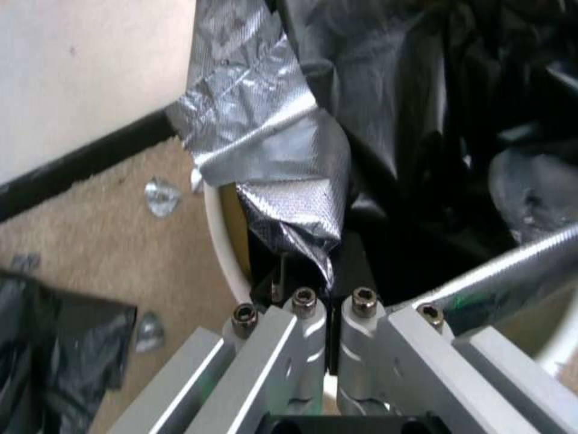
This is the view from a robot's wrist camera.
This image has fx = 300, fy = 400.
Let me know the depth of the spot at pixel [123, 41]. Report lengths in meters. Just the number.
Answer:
0.394
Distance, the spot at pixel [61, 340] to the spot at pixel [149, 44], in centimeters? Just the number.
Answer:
31.9
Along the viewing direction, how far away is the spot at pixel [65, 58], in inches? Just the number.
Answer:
14.7
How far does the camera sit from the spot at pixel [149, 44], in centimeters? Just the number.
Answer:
41.3
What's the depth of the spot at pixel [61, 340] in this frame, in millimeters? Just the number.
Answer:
378
